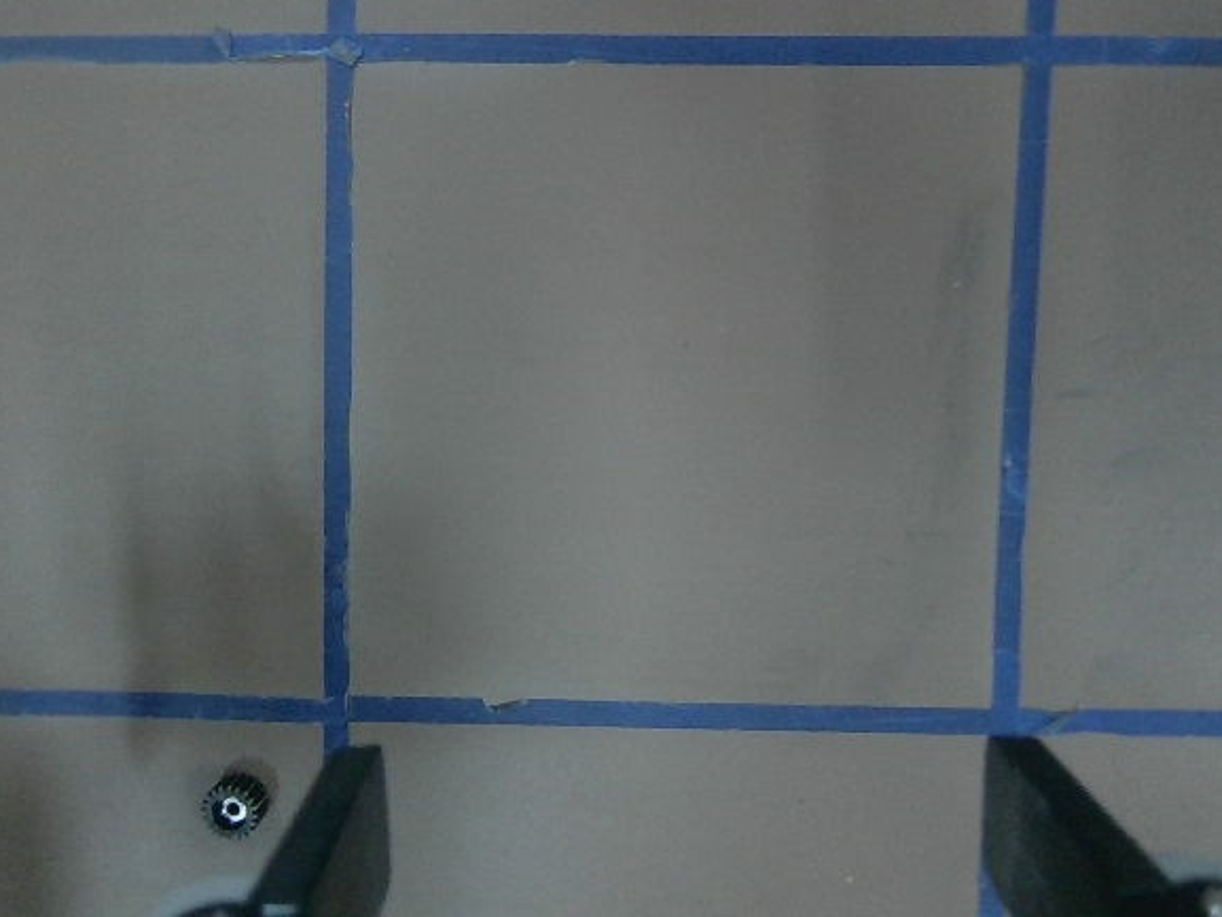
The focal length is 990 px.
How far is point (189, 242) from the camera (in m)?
0.353
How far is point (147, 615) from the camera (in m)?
0.364
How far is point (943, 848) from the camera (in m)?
0.364
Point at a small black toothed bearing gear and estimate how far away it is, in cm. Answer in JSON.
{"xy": [236, 801], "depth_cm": 36.6}
